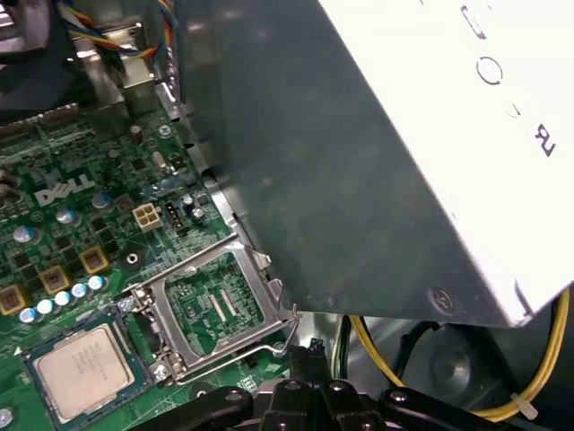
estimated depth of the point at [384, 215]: 3.0 inches
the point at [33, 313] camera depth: 6.1 inches
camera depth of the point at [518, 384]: 8.3 inches
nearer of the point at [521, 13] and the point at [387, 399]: the point at [521, 13]
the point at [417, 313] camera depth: 3.2 inches
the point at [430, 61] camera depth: 2.6 inches
